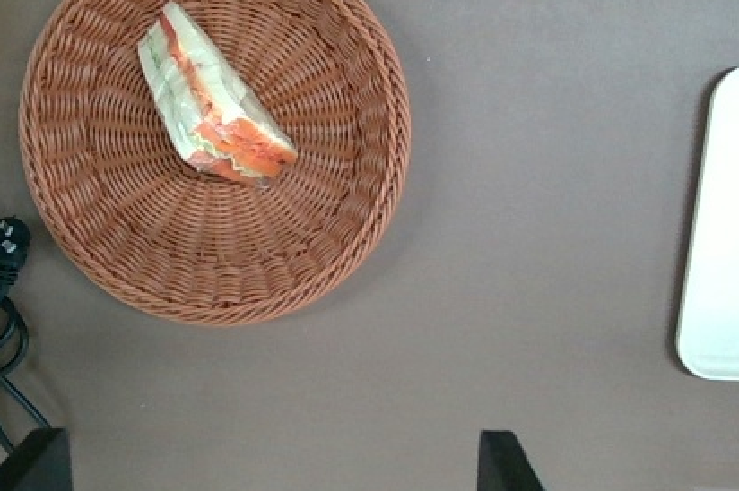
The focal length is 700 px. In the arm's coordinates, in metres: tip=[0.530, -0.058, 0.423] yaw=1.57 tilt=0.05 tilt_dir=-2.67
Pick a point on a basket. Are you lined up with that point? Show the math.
Basket: pixel (345, 228)
Where the gripper would land: (324, 222)
Error right in the picture ≈ 0.017 m
Error up in the picture ≈ -0.004 m
Picture right, in the arm's axes = (cos(yaw), sin(yaw)) = (cos(1.57), sin(1.57)) = (0.001, 1.000)
Picture up, in the arm's axes = (-sin(yaw), cos(yaw)) = (-1.000, 0.001)
Move = error right × picture right + error up × picture up = 0.017 × (0.001, 1.000) + (-0.004) × (-1.000, 0.001) = (0.004, 0.017) m
Target = tip + move = (0.530, -0.058) + (0.004, 0.017) = (0.534, -0.041) m
Length of the move = √(0.004² + 0.017²) = 0.017 m
Lined up (within 0.02 m)? 0.017 < 0.02, so yes
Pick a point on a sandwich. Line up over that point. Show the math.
Sandwich: pixel (212, 117)
Where the gripper would land: (324, 222)
Error right in the picture ≈ -0.066 m
Error up in the picture ≈ 0.082 m
Picture right, in the arm's axes = (cos(yaw), sin(yaw)) = (cos(1.57), sin(1.57)) = (0.001, 1.000)
Picture up, in the arm's axes = (-sin(yaw), cos(yaw)) = (-1.000, 0.001)
Move = error right × picture right + error up × picture up = -0.066 × (0.001, 1.000) + 0.082 × (-1.000, 0.001) = (-0.082, -0.066) m
Target = tip + move = (0.530, -0.058) + (-0.082, -0.066) = (0.448, -0.124) m
Length of the move = √((-0.082)² + (-0.066)²) = 0.105 m
Lined up to begin with (within 0.02 m)? 0.105 ≥ 0.02, so no
